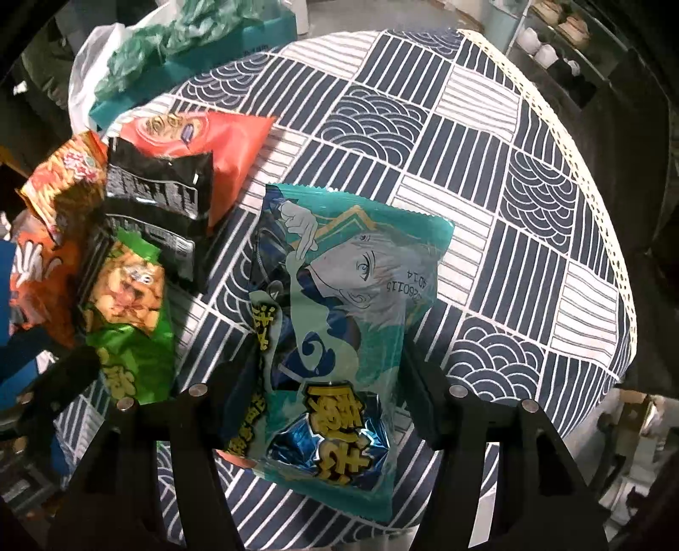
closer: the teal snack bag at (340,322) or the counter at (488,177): teal snack bag
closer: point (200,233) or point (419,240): point (419,240)
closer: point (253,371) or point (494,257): point (253,371)
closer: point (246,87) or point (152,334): point (152,334)
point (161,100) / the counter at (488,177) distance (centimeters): 29.8
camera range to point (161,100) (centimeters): 17.3
